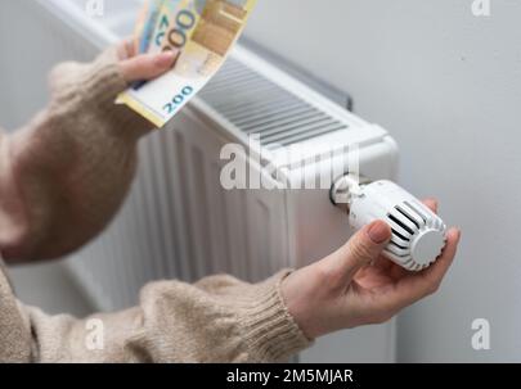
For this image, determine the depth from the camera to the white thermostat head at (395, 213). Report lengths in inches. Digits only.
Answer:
27.2
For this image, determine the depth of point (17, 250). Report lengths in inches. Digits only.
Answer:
38.5
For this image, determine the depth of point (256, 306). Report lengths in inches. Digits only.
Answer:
29.2
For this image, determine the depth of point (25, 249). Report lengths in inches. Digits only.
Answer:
38.5
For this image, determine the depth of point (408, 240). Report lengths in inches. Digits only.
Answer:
26.9
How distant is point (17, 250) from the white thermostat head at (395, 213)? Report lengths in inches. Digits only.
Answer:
16.7
